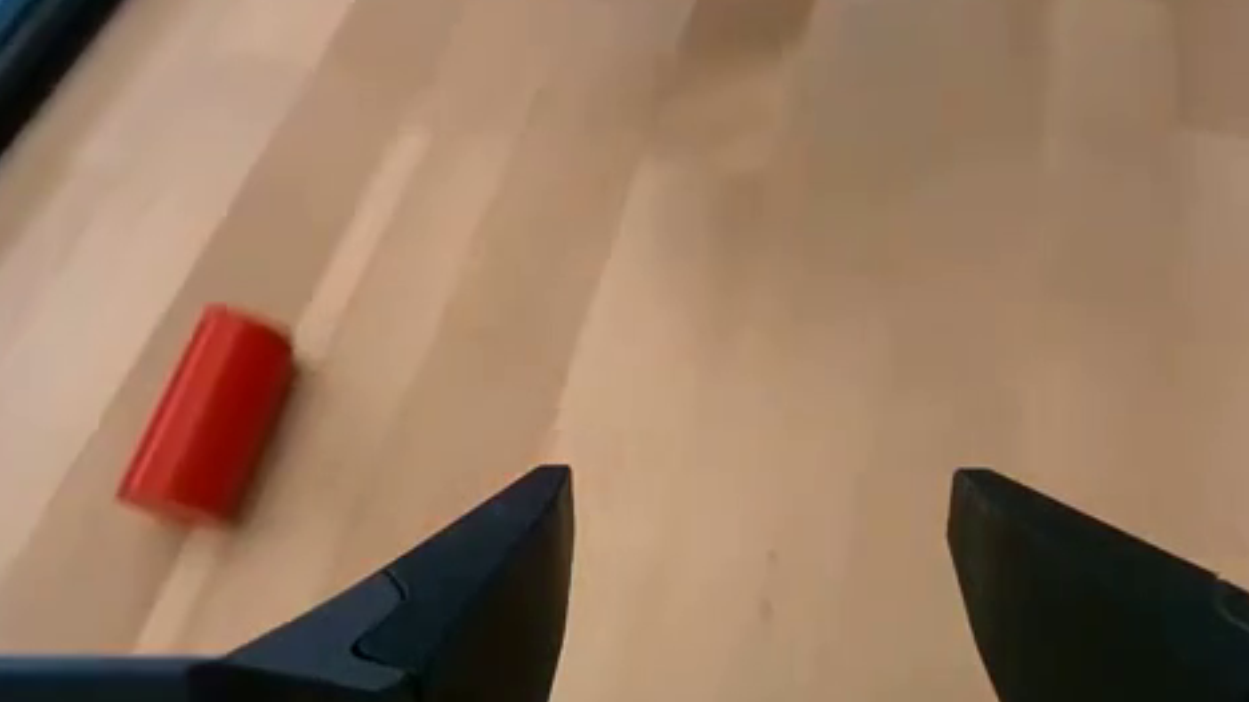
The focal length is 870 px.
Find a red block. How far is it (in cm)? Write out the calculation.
Location: (212, 423)
Opposite edges: (169, 516), (260, 322)
Span in pixels = √((260 - 169)² + (516 - 322)²) = 214 px
Real span ≈ 6.0 cm
Distance = focal length × real span / span in pixels = 870 × 6.0 / 214 = 24.4 cm
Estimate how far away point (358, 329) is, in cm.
28.1
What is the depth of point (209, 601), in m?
0.240
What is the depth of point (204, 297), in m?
0.289
